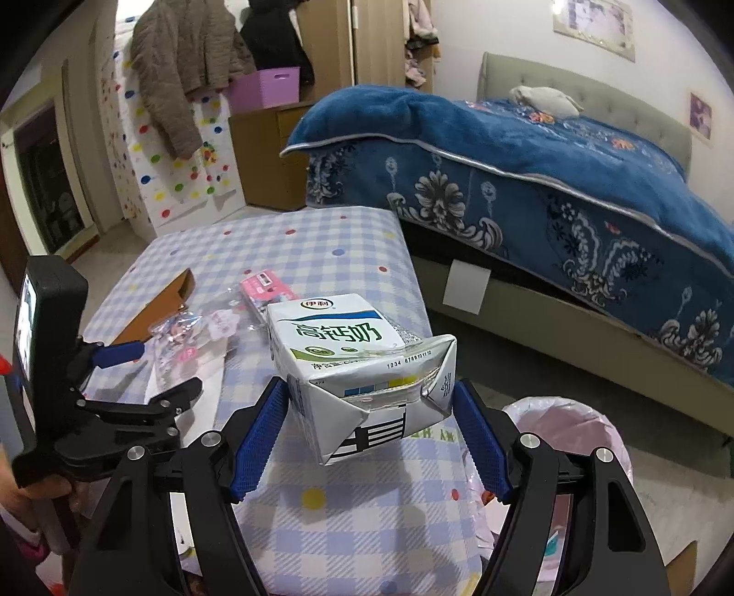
Does the white milk carton at pixel <349, 358> appear closer to the camera than the blue blanket at pixel <551, 161> in this picture?
yep
In this picture, how far from the camera is the pink liner at pixel <574, 431> in mm?
approximately 323 mm
Compute the depth of the spot at <500, 211> in camera coordinates. [mm]
approximately 399 mm
